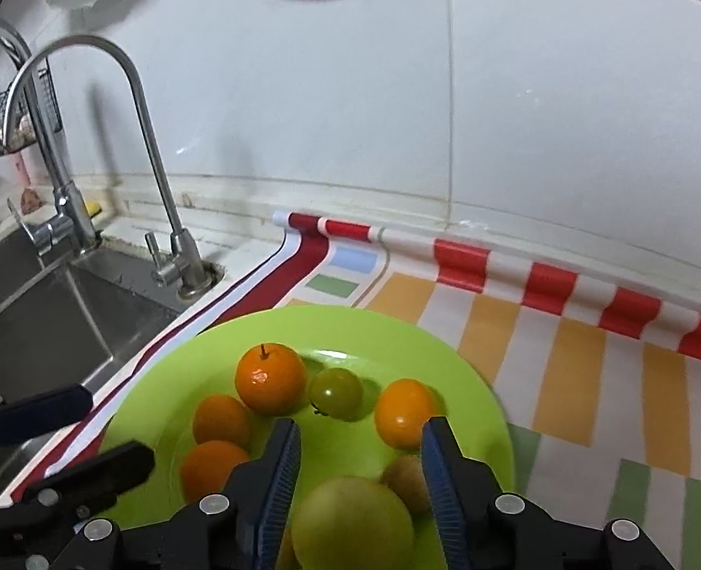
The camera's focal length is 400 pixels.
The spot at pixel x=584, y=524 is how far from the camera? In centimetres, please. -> 14.7 cm
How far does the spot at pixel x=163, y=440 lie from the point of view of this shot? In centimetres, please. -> 19.8 cm
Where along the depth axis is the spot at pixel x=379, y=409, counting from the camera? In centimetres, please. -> 19.5 cm
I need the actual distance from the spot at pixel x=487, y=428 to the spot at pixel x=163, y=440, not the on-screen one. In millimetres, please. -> 178 mm
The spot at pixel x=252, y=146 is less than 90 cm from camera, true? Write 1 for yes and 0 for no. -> 1
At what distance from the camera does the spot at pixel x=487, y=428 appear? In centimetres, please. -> 18.4 cm
